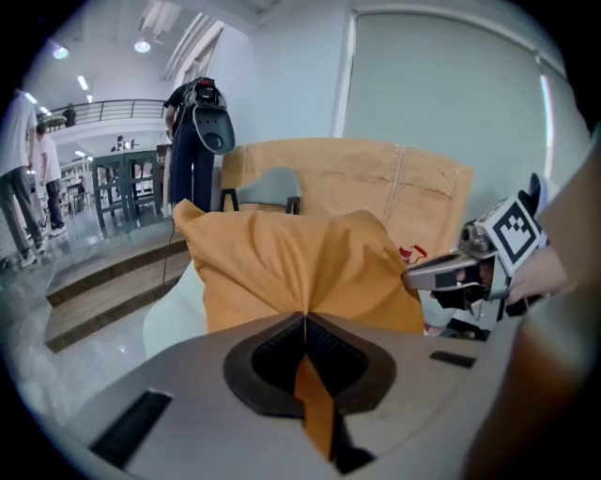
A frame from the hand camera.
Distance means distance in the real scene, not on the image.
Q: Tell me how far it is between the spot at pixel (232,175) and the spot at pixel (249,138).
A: 41.4 cm
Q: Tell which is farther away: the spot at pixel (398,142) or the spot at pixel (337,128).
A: The spot at pixel (337,128)
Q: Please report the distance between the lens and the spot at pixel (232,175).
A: 131.0 cm
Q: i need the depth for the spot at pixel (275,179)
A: 93.2 cm
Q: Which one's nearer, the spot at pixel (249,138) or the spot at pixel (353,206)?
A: The spot at pixel (353,206)
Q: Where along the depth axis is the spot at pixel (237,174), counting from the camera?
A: 127.2 cm
